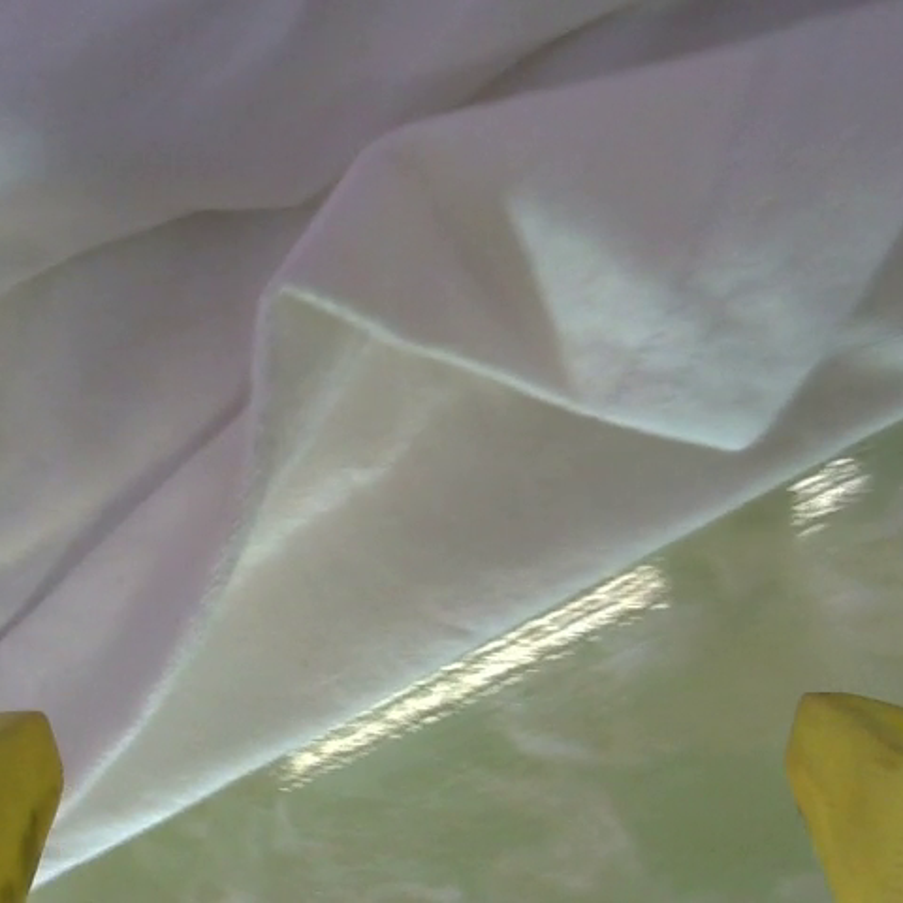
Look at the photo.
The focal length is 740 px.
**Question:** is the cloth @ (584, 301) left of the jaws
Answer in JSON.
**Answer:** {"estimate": false}

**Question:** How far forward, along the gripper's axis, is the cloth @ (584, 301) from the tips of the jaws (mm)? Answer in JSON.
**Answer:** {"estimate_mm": 39}

